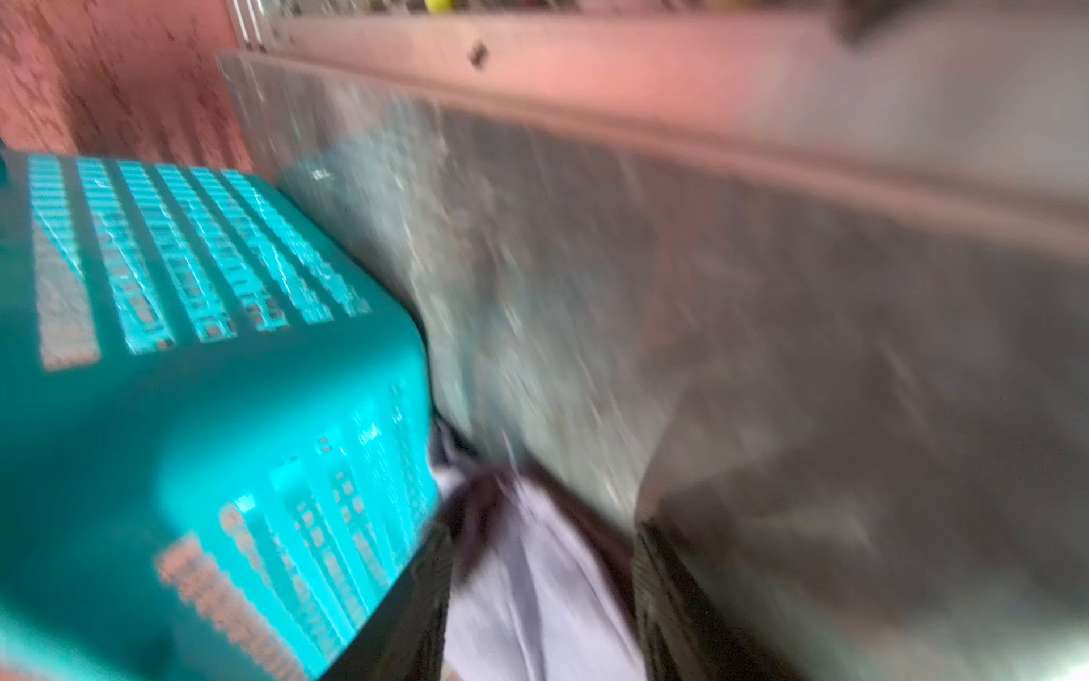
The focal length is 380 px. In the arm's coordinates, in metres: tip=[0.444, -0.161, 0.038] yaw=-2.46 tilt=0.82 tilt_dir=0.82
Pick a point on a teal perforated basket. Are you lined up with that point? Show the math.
Teal perforated basket: pixel (217, 488)
Going straight down, the gripper lands at: (600, 494)
Offset right in the picture: about -0.064 m
Offset up in the picture: about 0.010 m
Picture right, in the arm's axes = (cos(yaw), sin(yaw)) = (cos(-2.46), sin(-2.46)) = (-0.777, -0.630)
Picture up, in the arm's axes = (-sin(yaw), cos(yaw)) = (0.630, -0.777)
Move = offset right * picture right + offset up * picture up = -0.064 * (-0.777, -0.630) + 0.010 * (0.630, -0.777) = (0.056, 0.033) m
Target = tip + move = (0.444, -0.161) + (0.056, 0.033) = (0.500, -0.128) m
Length of the move = sqrt(0.056^2 + 0.033^2) = 0.065 m
Lined up (within 0.02 m)? 0.065 >= 0.02, so no
